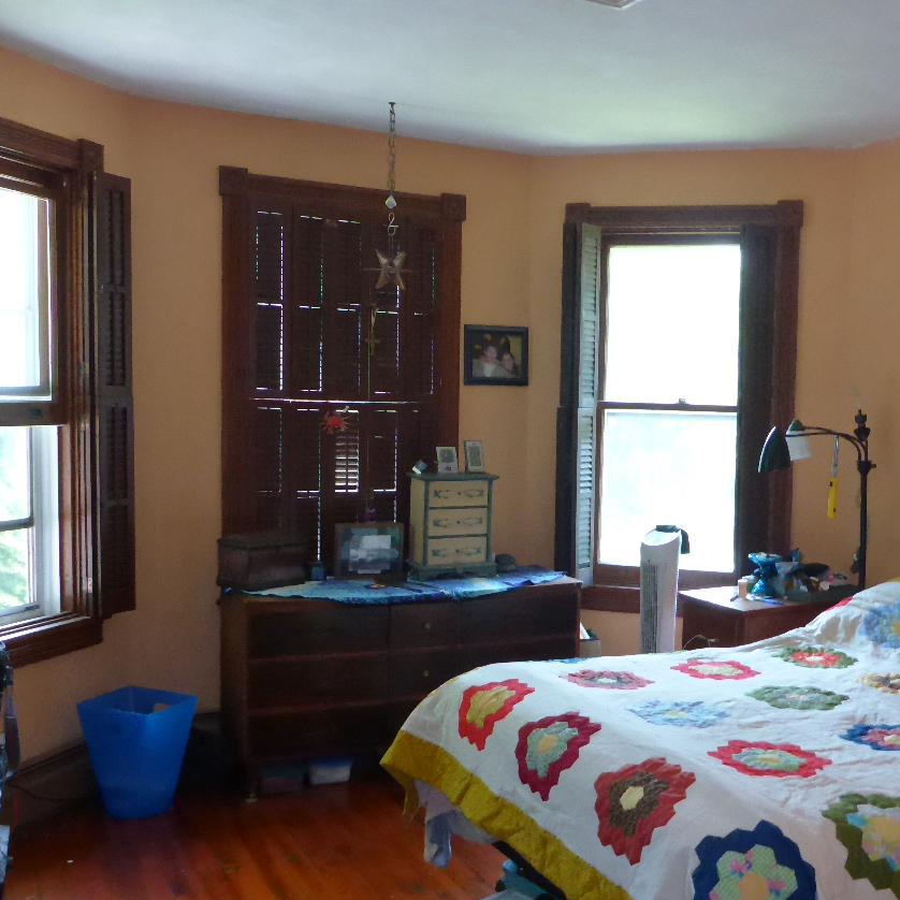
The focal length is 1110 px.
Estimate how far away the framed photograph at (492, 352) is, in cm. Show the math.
Edges: (463, 355), (528, 355)
Physical span ≈ 31.2 cm
Span in the image = 528 - 463 = 65 px
Depth = focal length · physical span / span in the image = 1110 · 31.2 / 65 = 532.8 cm
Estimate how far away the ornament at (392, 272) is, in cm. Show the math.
Edges: (378, 250), (378, 289)
Physical span ≈ 16.3 cm
Span in the image = 289 - 250 = 39 px
Depth = focal length · physical span / span in the image = 1110 · 16.3 / 39 = 463.9 cm
